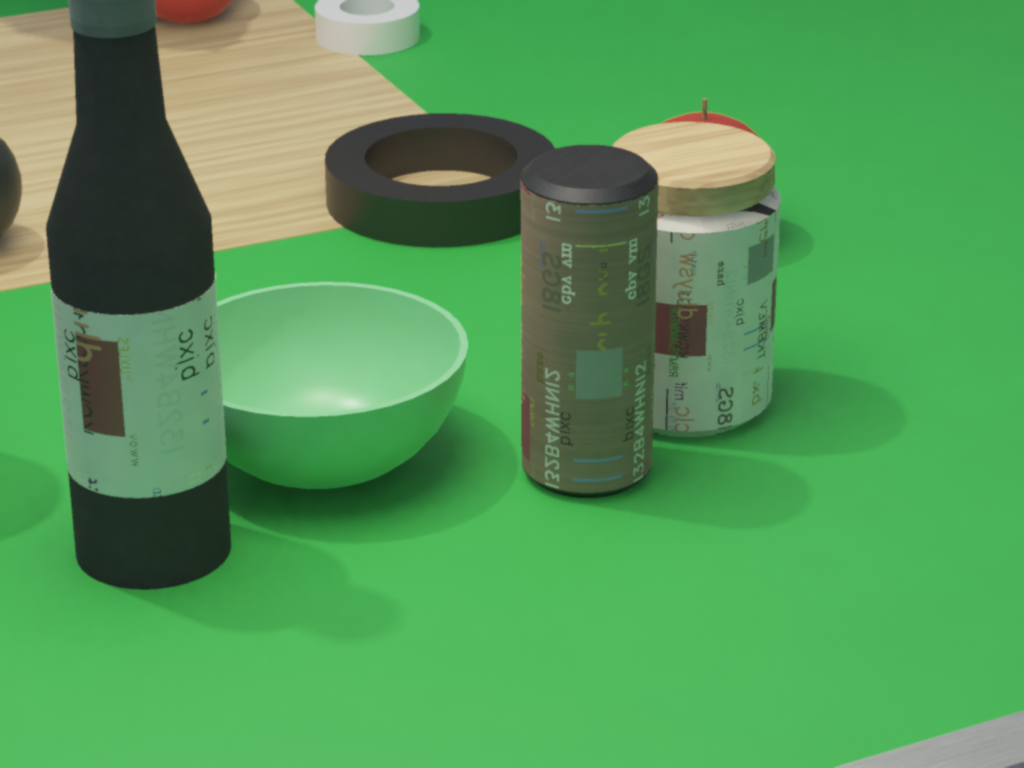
Looking at this photo, what's the depth of pixel 853,475 (centimeters)? Digits only.
Answer:
107.5
Looking at this photo, what's the depth of the can at 588,319 (centimeters)? Digits only.
Answer:
101.8
Looking at this photo, what's the depth of the bowl at 334,372 (centimeters)? Digits only.
Answer:
112.1
